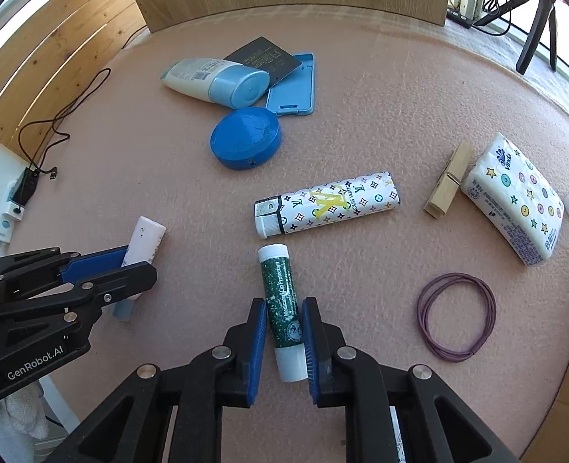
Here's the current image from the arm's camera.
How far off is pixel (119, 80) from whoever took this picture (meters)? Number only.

0.280

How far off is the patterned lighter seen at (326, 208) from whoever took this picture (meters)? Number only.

0.128

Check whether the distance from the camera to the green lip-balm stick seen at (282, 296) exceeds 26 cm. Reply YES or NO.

NO

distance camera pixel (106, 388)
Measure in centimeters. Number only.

13.0

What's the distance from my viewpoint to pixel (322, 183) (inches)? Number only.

5.7

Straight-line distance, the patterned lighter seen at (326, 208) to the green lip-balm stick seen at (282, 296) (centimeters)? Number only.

5.0

